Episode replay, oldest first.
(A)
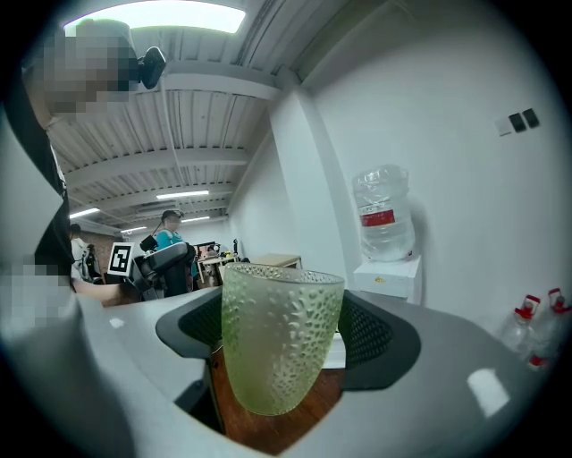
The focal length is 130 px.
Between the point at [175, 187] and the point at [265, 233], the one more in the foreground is the point at [265, 233].
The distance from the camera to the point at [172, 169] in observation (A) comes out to 256 centimeters.
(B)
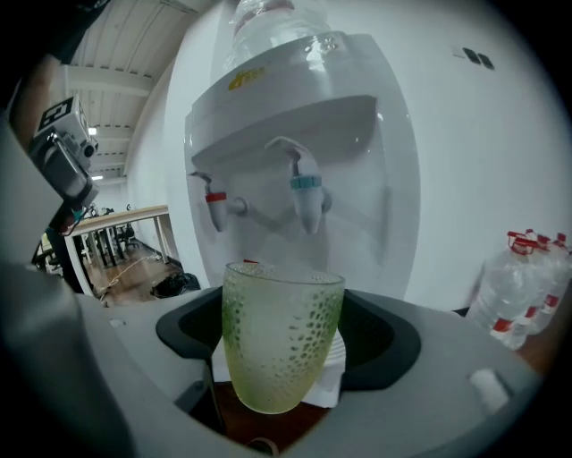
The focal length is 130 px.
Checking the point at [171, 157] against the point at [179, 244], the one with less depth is the point at [171, 157].
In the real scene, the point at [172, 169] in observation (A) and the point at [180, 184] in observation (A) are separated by 87 centimeters, point to point.
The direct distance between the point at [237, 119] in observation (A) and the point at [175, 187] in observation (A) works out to 300 centimeters.
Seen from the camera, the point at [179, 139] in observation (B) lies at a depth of 49 centimeters.
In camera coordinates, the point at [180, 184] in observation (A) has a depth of 333 centimeters.
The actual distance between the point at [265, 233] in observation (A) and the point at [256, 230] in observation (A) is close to 49 centimeters.
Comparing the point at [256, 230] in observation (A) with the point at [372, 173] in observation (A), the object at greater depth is the point at [256, 230] in observation (A).
